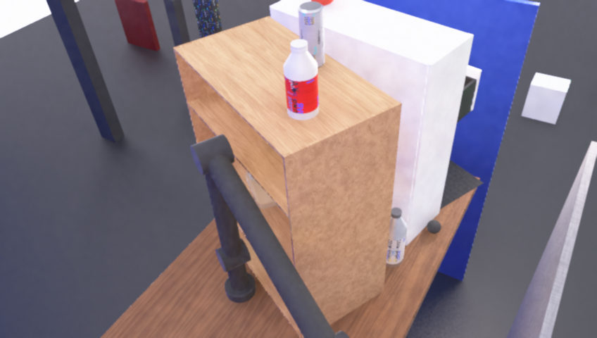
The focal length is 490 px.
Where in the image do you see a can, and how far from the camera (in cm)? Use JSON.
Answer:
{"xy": [312, 29], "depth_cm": 101.3}

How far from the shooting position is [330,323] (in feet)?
4.296

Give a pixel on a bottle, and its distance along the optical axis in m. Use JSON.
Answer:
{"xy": [301, 82], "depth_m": 0.884}

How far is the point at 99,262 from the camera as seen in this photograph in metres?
2.640

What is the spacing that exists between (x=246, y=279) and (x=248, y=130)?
438mm

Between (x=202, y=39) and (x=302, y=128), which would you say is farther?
(x=202, y=39)

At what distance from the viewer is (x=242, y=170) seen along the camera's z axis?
4.312 feet

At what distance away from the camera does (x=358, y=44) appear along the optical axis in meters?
1.201

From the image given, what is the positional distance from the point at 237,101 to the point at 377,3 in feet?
3.216

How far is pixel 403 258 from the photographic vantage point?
146.1 centimetres

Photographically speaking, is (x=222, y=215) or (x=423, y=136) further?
(x=423, y=136)

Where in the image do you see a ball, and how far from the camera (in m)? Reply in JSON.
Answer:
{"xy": [434, 227], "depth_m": 1.498}

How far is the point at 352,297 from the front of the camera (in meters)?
1.297

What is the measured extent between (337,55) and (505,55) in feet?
2.279

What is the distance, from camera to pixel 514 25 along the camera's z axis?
5.117 feet

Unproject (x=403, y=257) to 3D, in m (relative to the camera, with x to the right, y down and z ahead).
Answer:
(0.314, 0.264, 1.464)

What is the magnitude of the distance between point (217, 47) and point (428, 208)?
0.782m

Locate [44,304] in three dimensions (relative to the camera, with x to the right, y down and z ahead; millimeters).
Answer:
(-1275, 679, 2459)

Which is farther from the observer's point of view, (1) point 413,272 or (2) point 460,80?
(1) point 413,272

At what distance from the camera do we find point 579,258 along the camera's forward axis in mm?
2480
